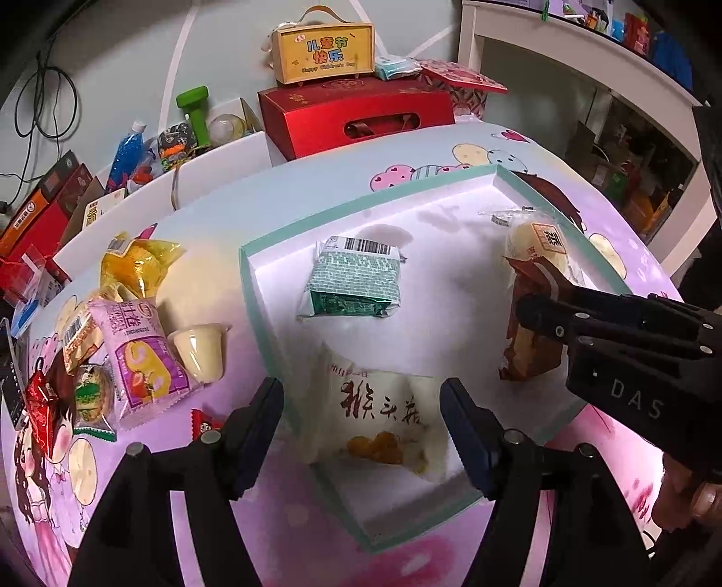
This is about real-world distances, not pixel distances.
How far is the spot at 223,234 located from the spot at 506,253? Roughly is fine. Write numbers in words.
Two hundred sixty-seven millimetres.

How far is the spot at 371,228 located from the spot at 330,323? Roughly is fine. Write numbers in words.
One hundred millimetres.

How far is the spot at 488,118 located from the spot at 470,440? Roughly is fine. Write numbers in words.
One thousand one hundred thirty-two millimetres.

